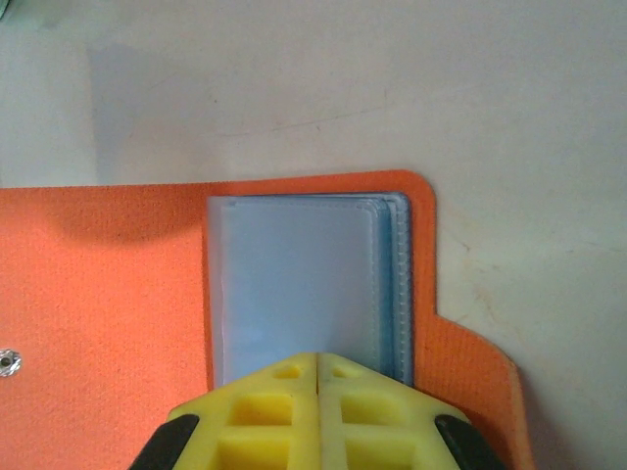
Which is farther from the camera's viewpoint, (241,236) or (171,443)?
(241,236)

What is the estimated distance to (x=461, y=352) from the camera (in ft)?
0.247

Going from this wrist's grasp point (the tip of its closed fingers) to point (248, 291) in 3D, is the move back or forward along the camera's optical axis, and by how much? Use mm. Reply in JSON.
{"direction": "forward", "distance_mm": 18}

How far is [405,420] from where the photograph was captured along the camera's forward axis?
66 mm

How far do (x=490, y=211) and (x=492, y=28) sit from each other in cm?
3.2

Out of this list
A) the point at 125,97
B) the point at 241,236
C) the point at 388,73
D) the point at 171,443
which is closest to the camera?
the point at 171,443

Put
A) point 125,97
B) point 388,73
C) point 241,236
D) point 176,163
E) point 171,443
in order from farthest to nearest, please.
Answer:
point 125,97
point 176,163
point 241,236
point 388,73
point 171,443

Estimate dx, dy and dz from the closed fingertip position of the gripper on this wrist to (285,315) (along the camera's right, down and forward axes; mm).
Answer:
(-8, -12, 8)

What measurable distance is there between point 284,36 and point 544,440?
0.108m

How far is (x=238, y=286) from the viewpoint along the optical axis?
11.5 cm

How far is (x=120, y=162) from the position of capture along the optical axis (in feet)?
0.635

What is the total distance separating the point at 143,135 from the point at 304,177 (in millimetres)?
105

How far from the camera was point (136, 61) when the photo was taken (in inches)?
6.70

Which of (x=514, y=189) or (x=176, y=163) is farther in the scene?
(x=176, y=163)

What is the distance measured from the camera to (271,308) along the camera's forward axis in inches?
4.14

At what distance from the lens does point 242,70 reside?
118 millimetres

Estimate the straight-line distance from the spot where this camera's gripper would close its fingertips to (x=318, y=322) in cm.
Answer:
1.2

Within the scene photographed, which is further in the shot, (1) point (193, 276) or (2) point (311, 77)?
(1) point (193, 276)

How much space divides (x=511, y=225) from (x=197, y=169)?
0.358 feet

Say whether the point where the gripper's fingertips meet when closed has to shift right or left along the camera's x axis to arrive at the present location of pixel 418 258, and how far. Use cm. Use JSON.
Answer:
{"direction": "right", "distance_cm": 2.1}

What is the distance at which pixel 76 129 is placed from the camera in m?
0.242

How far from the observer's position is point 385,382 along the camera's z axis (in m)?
0.075

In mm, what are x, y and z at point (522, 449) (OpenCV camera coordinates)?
(37, 38, 68)

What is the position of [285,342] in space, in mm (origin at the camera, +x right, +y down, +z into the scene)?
(-7, 29, 103)

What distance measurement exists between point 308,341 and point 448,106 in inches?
2.49

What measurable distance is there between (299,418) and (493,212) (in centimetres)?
4.9

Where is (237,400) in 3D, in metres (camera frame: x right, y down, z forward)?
(-0.014, 0.030, 0.070)
